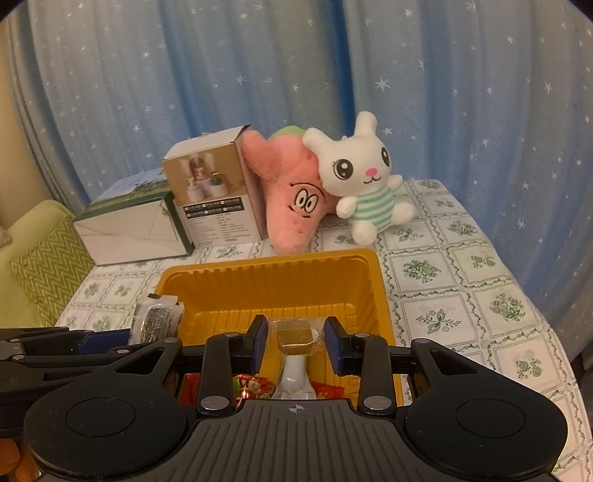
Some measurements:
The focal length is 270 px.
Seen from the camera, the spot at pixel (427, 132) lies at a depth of 49.2 cm.
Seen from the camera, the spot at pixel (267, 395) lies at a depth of 24.6 cm.
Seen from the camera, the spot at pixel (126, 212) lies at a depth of 42.8 cm.
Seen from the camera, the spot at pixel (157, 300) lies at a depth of 17.9 cm.
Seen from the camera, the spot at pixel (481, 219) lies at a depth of 61.8 cm.
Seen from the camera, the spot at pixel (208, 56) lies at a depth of 51.9 cm.
